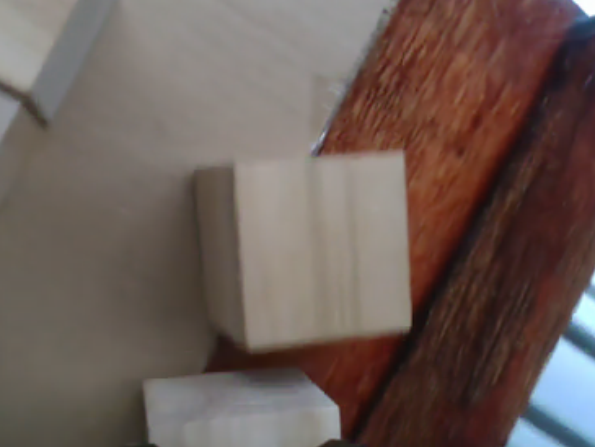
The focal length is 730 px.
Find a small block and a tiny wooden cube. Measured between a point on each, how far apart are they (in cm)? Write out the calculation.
Small block: at (8, 17), depth: about 21.9 cm
Tiny wooden cube: at (302, 219), depth: about 23.8 cm
Offset in the image plane: about 10.6 cm
Depth offset = 23.8 - 21.9 = 1.9 cm
Total distance = sqrt(offset in the image plane^2 + depth offset^2) = sqrt(10.6^2 + 1.9^2) = 10.8 cm
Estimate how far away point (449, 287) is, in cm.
31.5
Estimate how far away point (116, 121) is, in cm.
28.5
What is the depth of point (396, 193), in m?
0.246
